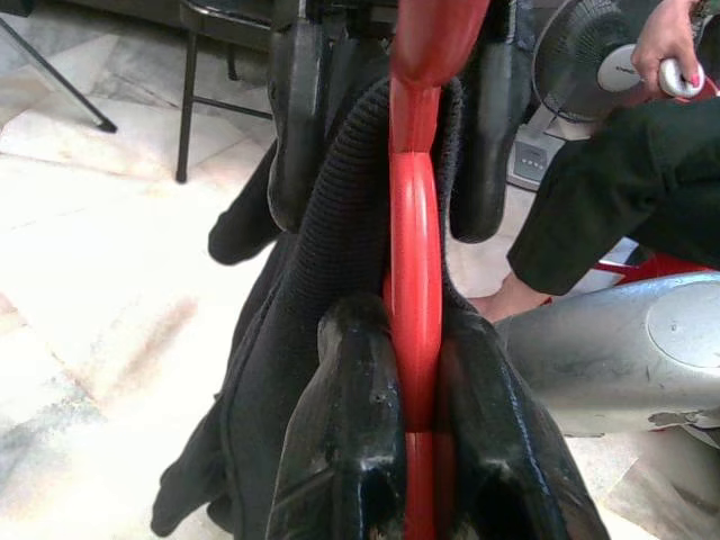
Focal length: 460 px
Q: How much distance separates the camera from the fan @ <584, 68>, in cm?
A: Approx. 110.3 centimetres.
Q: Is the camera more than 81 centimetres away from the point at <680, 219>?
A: No.
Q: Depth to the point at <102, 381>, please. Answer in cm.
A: Approx. 78.7 centimetres.
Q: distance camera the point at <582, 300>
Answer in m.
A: Approx. 0.289 metres.
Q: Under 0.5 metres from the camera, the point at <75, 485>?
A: No.
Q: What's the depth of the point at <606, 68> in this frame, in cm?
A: Approx. 101.6 centimetres.
